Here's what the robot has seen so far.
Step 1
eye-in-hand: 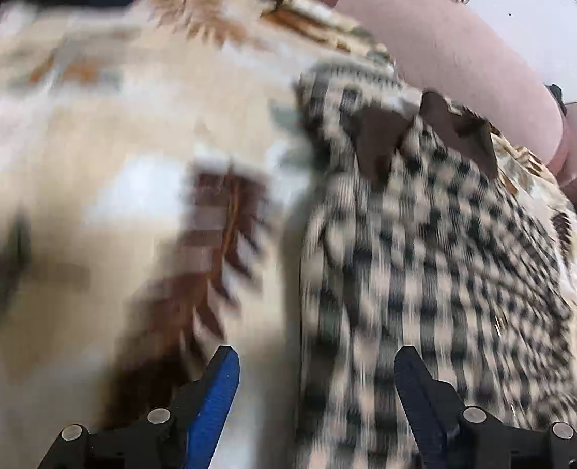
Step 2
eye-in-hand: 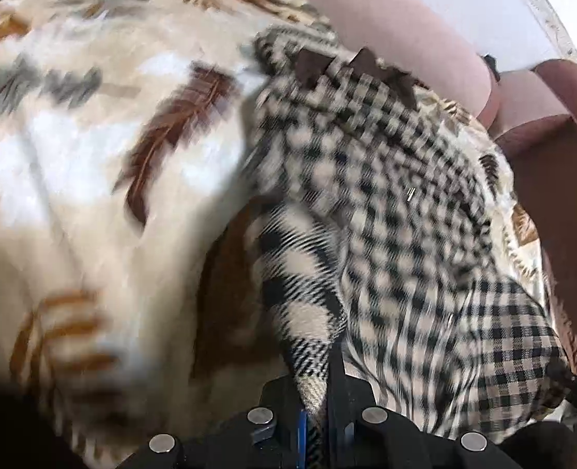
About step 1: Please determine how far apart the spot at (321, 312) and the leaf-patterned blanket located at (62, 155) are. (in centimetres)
About 16.0 centimeters.
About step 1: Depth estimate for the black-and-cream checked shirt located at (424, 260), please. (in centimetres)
The depth is 23.1 centimeters.
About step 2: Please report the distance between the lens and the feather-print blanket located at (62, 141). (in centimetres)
The depth is 17.2 centimeters.
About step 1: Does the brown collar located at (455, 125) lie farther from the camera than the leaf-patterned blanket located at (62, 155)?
yes
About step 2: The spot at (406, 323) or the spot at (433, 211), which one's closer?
Pretty sure it's the spot at (406, 323).
